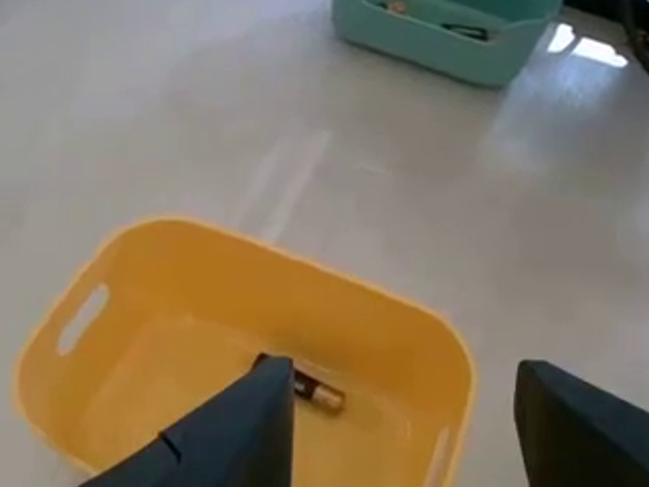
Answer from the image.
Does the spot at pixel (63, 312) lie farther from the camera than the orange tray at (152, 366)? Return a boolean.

false

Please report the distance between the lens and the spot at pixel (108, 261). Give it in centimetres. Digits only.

26.3

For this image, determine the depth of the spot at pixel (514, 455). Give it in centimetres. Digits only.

28.9

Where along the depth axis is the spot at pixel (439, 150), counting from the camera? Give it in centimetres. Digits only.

41.5

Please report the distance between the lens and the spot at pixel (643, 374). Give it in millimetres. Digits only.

325

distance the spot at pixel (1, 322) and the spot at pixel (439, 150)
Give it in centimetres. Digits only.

26.7

